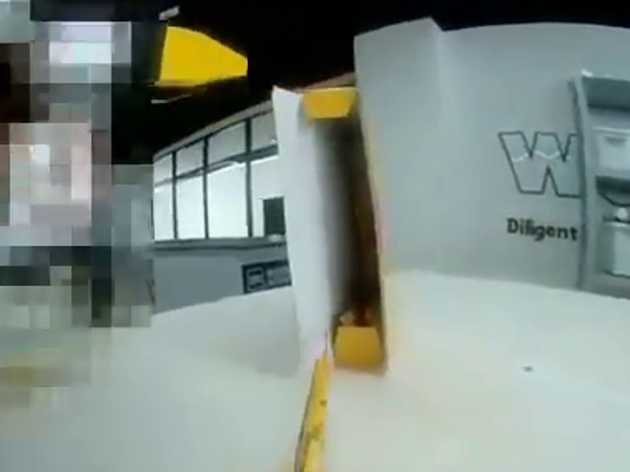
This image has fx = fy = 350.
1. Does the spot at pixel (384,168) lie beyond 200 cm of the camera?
Yes.
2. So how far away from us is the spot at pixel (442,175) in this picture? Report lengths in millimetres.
That's 2409 mm.
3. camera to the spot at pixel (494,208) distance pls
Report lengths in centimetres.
Estimated at 217.2 cm.
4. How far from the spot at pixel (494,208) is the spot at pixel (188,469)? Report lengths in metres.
2.424 m
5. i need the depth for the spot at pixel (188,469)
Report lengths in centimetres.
Its depth is about 14.5 cm.
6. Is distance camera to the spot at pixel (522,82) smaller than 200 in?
Yes.
